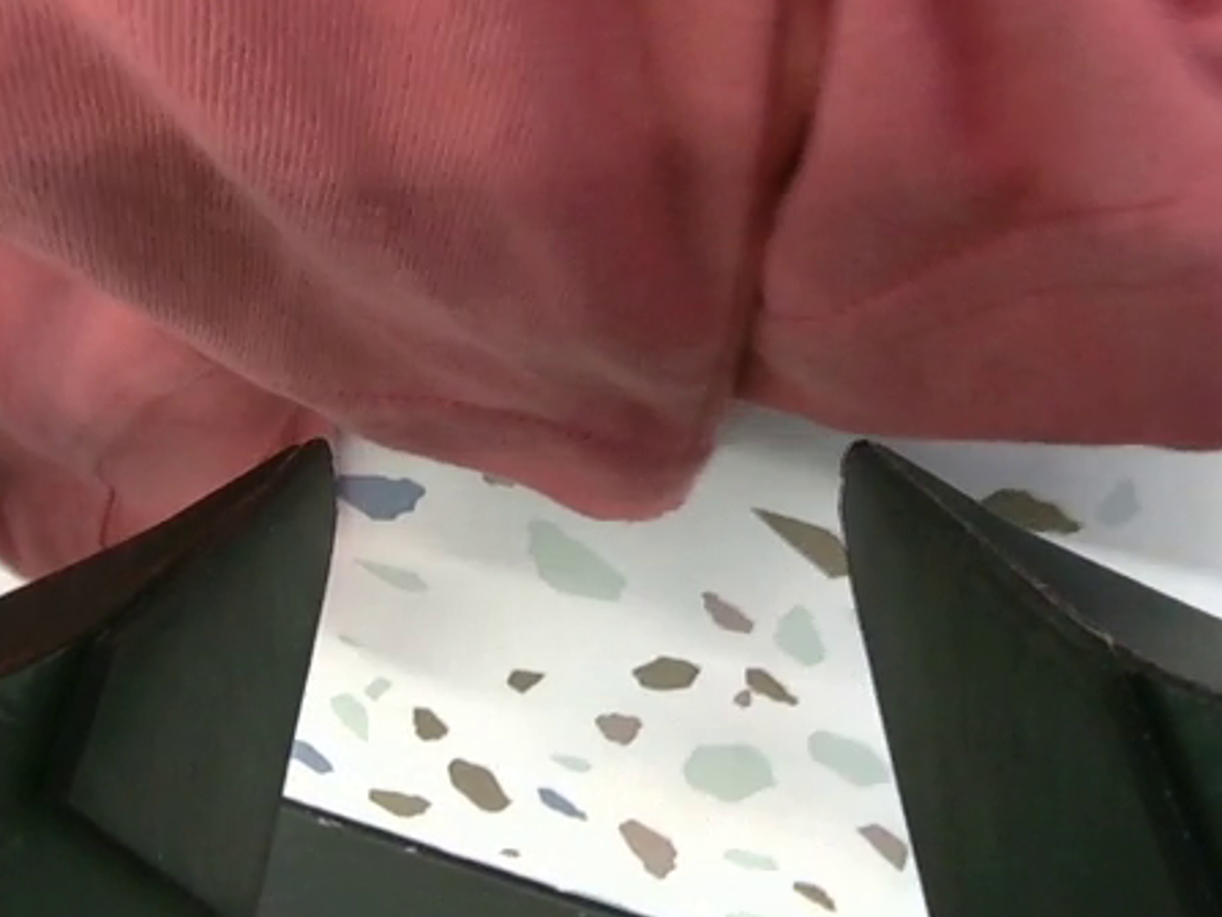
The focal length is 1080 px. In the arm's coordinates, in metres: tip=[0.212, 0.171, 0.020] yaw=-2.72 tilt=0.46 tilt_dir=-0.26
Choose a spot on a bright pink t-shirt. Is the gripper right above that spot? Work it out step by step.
Bright pink t-shirt: pixel (505, 72)
Where the gripper would land: (587, 470)
Offset right in the image: about 0.009 m (measured parallel to the ground, though from here the point appears left of the landing spot)
Offset up in the image: about 0.071 m
Image right, in the arm's axes = (cos(yaw), sin(yaw)) = (cos(-2.72), sin(-2.72)) = (-0.912, -0.409)
Image up, in the arm's axes = (-sin(yaw), cos(yaw)) = (0.409, -0.912)
Move = offset right * image right + offset up * image up = 0.009 * (-0.912, -0.409) + 0.071 * (0.409, -0.912) = (0.021, -0.068) m
Target = tip + move = (0.212, 0.171) + (0.021, -0.068) = (0.233, 0.103) m
Length of the move = sqrt(0.021^2 + (-0.068)^2) = 0.071 m
Lined up (within 0.02 m)? 0.071 >= 0.02, so no
